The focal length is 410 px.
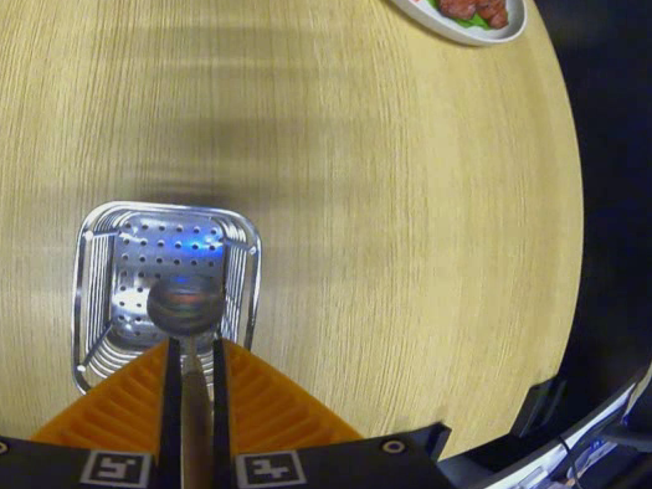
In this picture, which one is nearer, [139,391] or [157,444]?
[157,444]

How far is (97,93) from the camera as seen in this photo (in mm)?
221

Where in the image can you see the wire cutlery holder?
(103, 279)

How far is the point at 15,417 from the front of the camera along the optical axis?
0.717 ft

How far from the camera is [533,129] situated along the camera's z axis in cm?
35.7

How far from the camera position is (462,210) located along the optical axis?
1.063ft

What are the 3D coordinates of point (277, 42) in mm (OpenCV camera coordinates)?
(-27, -167, 261)

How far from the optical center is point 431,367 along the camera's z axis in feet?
1.071

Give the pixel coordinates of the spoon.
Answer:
(186, 304)

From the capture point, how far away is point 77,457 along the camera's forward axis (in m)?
0.064

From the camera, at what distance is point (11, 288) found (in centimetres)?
21.3

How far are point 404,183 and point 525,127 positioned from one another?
0.547 ft

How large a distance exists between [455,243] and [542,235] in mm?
120

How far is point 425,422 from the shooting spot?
13.20 inches

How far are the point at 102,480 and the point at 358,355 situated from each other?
0.829 feet

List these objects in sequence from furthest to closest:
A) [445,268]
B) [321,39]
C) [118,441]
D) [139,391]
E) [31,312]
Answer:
1. [445,268]
2. [321,39]
3. [31,312]
4. [139,391]
5. [118,441]

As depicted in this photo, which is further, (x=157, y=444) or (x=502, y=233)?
(x=502, y=233)

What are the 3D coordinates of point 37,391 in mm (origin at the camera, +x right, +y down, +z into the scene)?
(-192, 135, 224)

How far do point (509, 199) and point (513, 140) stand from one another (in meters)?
0.062
